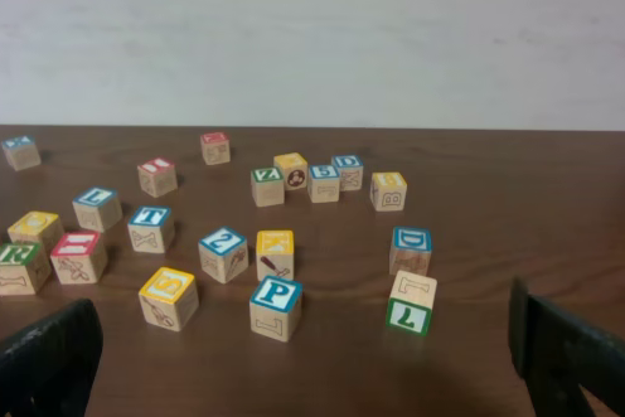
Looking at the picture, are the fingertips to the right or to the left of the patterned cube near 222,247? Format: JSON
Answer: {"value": "right"}
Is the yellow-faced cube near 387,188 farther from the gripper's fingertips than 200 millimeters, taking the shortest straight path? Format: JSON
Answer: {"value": true}
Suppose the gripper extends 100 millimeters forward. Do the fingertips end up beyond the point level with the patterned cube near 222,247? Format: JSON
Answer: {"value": false}
